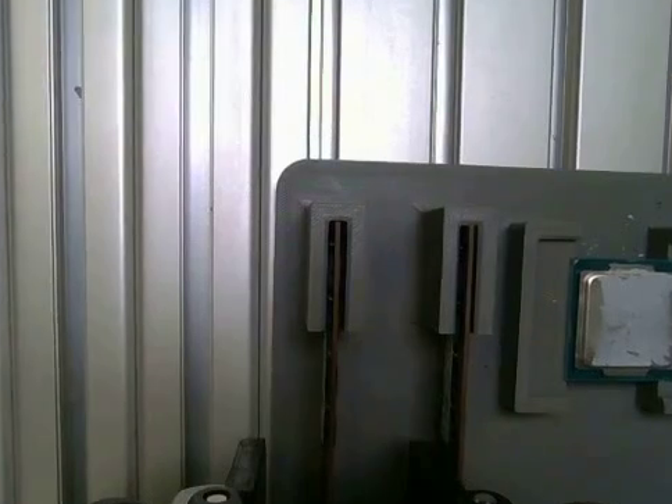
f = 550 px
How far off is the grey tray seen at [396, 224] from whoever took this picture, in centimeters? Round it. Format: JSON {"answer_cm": 17}
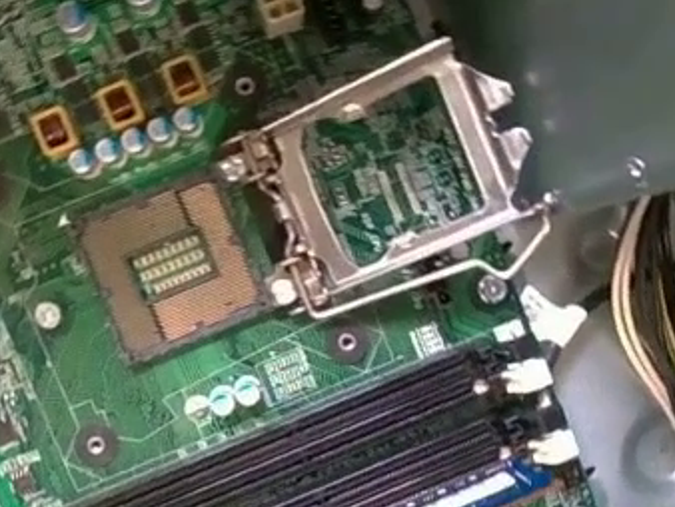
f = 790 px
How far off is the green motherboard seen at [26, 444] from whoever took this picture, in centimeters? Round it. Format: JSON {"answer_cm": 21}
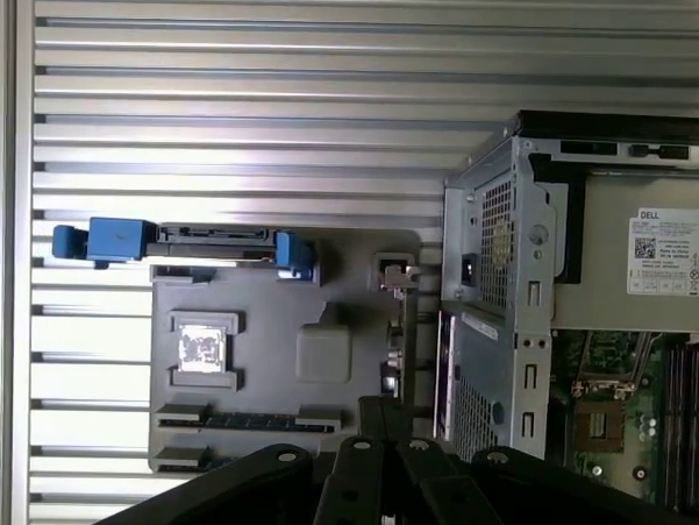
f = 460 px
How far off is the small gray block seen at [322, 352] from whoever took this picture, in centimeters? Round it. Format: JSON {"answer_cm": 23}
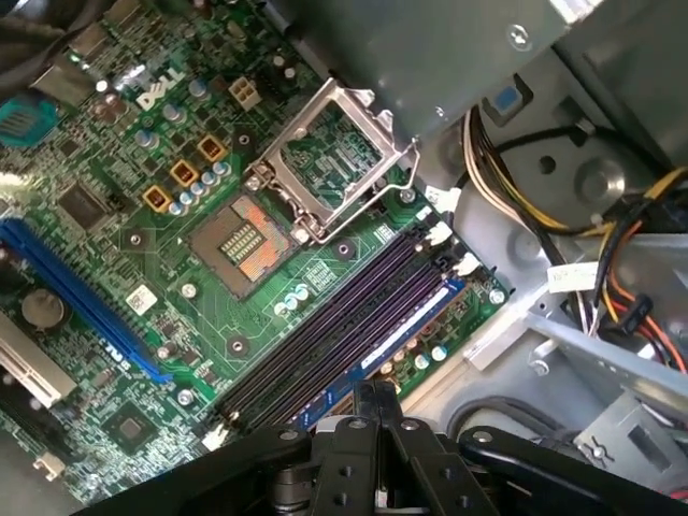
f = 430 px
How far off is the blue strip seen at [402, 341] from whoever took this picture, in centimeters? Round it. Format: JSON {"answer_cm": 21}
